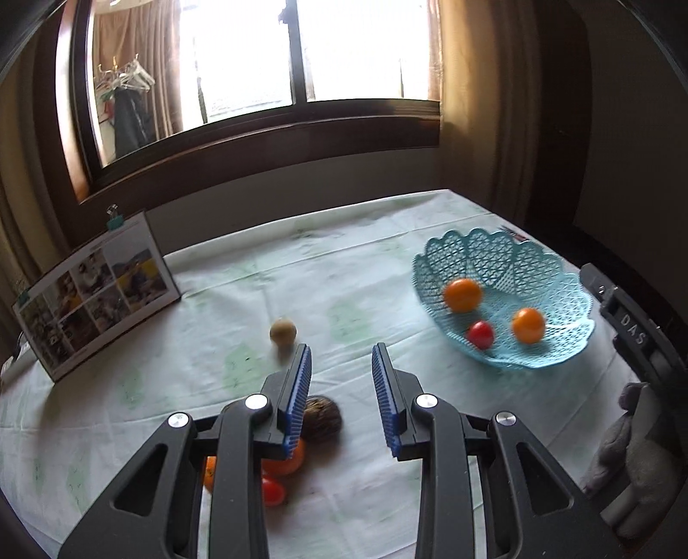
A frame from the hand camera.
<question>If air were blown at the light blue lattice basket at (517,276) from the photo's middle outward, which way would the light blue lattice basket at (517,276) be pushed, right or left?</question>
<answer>Right</answer>
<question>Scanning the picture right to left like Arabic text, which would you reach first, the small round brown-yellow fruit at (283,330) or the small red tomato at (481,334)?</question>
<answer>The small red tomato</answer>
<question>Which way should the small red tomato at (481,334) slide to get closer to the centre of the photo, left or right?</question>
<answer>Left</answer>
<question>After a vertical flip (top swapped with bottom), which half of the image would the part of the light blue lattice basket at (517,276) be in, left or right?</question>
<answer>Right</answer>
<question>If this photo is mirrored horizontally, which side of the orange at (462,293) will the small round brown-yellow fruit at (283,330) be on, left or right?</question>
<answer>Right</answer>
